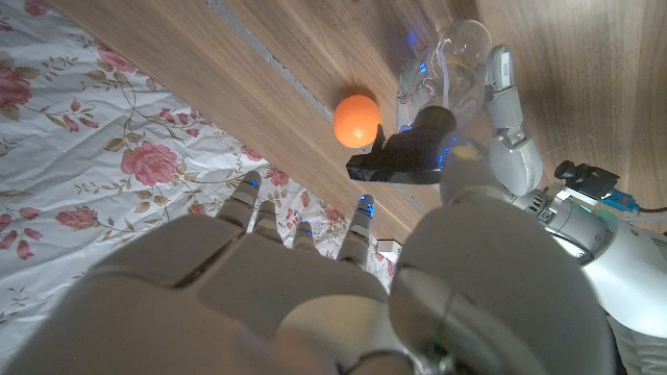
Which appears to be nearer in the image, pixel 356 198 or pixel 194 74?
pixel 194 74

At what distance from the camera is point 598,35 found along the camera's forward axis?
9.16 inches

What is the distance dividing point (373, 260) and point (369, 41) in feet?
2.20

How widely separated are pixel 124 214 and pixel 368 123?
44.1 cm

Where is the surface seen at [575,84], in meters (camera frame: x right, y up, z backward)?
(0.280, 0.120, -0.274)

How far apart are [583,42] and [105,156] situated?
67.3cm

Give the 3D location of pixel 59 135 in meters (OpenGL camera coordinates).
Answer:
(-0.437, 0.087, -0.368)

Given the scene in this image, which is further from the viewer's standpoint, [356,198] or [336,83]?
[356,198]

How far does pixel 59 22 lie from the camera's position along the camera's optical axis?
387 millimetres

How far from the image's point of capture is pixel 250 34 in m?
0.33

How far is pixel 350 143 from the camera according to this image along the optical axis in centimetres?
35.5

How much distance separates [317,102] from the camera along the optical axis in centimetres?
39.9

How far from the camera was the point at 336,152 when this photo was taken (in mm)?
500

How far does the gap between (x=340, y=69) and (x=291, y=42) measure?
74mm

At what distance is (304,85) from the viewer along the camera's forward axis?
14.78 inches

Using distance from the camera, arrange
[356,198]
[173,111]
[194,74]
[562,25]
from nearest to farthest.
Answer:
[562,25], [194,74], [173,111], [356,198]

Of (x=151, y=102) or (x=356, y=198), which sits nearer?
(x=151, y=102)

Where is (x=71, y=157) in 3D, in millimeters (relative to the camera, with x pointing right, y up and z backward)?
(-424, 56, -372)

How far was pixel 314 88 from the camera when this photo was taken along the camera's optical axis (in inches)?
14.73

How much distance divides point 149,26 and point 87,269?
0.36 meters

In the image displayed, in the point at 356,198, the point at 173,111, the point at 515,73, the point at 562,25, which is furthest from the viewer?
the point at 356,198

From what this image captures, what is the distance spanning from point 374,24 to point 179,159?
1.419 feet

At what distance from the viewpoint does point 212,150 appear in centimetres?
51.9
